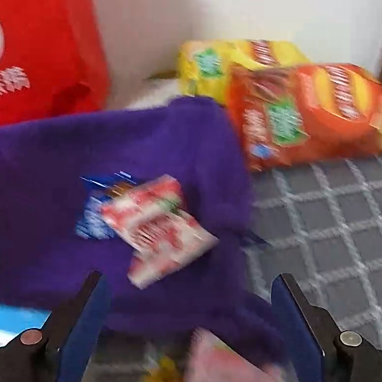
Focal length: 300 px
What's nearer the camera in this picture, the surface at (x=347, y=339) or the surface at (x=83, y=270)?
The surface at (x=347, y=339), by the look of it.
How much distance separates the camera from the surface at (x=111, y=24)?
About 35.4cm from the camera.
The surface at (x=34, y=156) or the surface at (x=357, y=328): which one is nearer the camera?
The surface at (x=357, y=328) is the nearer one.
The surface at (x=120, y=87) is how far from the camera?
Somewhere near 39.6cm.
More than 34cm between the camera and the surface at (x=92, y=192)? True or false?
false
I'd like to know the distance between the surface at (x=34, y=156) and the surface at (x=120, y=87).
Roughly 15.9cm.
